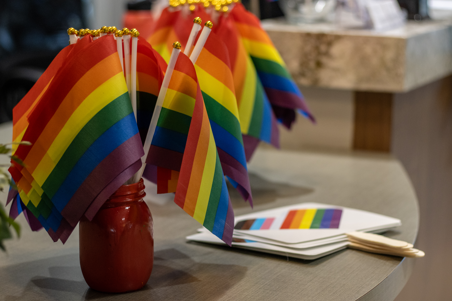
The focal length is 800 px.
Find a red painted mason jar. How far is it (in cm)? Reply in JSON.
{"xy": [118, 243], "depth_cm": 88.7}
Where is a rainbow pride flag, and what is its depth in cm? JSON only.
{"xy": [77, 140], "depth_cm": 86.5}
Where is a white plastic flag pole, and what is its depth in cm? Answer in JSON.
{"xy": [157, 109], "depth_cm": 91.0}
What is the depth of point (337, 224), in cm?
109.1
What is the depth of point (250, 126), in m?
1.214
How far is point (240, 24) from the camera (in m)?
1.305
